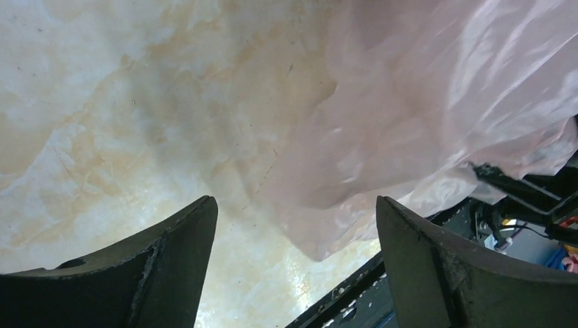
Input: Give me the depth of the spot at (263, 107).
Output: Relative to the camera, the spot at (263, 107) sits at a depth of 254 millimeters.
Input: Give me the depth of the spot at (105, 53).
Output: Relative to the camera, the spot at (105, 53) sits at a depth of 191 millimeters.
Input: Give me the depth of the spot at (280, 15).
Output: Relative to the camera, the spot at (280, 15) sits at a depth of 247 millimeters.
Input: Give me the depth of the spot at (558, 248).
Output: Relative to the camera, the spot at (558, 248) sits at a depth of 687 millimeters.
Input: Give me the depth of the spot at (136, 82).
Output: Relative to the camera, the spot at (136, 82) sits at a depth of 203 millimeters.
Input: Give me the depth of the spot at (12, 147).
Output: Relative to the camera, the spot at (12, 147) sits at a depth of 176 millimeters.
